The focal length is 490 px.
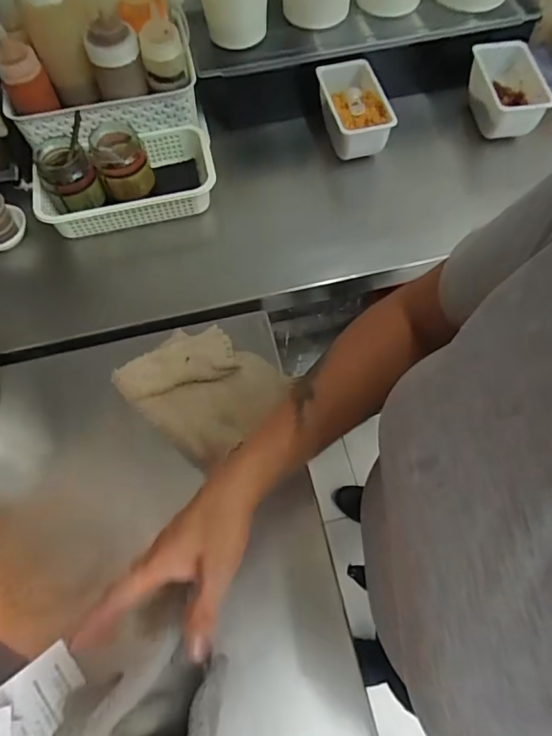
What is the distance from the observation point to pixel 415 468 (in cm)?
28.1

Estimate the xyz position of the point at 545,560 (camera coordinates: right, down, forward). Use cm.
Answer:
(11.5, 8.2, 20.9)

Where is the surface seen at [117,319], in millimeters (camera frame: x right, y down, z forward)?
(-243, -74, 752)

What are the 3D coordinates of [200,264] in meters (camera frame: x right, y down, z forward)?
(-0.108, -0.148, 0.702)

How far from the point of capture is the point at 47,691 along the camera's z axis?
41.5 cm

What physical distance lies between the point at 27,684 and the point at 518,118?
823 millimetres

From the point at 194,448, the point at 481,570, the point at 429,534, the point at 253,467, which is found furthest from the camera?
the point at 194,448

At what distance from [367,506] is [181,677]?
0.191 meters

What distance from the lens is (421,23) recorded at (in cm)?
67.8

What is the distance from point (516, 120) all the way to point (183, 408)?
22.36 inches

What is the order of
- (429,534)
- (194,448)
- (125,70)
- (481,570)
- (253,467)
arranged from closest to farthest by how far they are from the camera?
(481,570), (429,534), (253,467), (194,448), (125,70)

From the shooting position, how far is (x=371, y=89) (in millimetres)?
671

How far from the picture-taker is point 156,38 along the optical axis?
567mm

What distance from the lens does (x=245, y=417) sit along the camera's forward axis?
502 mm

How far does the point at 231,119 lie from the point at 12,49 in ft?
0.910

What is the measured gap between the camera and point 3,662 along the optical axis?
1.386 ft

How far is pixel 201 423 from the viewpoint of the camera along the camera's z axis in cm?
50.6

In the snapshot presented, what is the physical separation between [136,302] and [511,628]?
64.6 cm

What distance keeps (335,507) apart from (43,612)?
0.872 meters

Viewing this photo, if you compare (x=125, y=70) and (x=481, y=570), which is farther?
(x=125, y=70)

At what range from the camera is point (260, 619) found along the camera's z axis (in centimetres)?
49.4

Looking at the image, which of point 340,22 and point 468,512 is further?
point 340,22

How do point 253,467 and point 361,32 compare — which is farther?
point 361,32
